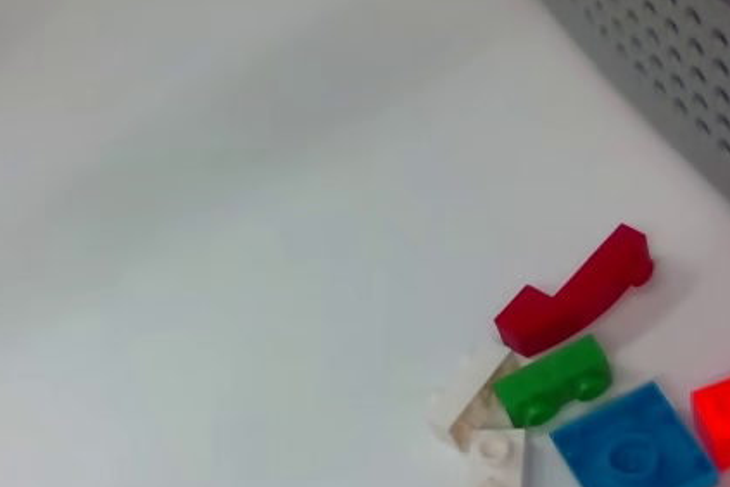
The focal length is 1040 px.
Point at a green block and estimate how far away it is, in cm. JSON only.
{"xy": [573, 372], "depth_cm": 30.6}
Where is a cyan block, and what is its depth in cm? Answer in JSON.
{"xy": [630, 453], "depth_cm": 28.9}
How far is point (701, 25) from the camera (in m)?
0.268
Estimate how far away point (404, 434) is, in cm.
33.4
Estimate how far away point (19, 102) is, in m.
0.525
